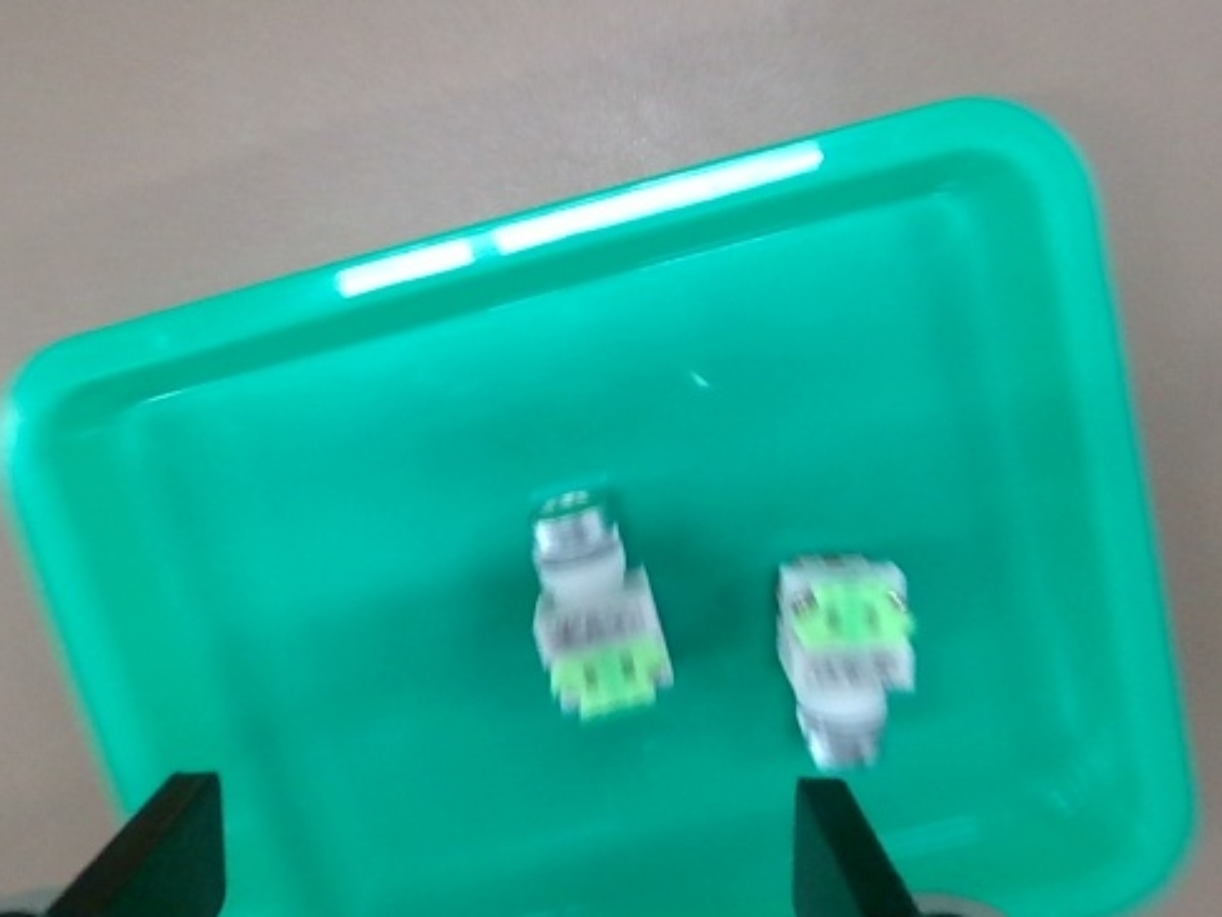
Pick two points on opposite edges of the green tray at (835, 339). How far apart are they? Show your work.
Physical size ≈ 32.6 cm
Edge pixels: (102, 749), (1140, 480)
Size in the image = √((1140 − 102)² + (749 − 480)²) = 1072 px
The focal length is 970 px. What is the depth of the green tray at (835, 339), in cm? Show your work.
Depth = focal length × physical size / size in the image = 970 × 32.6 / 1072 = 29.5 cm
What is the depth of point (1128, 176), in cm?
29.8
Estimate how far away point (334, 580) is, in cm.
32.2
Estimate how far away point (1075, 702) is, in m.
0.32
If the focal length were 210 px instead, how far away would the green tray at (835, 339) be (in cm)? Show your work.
Depth = focal length × physical size / size in the image = 210 × 32.6 / 1072 = 6.4 cm
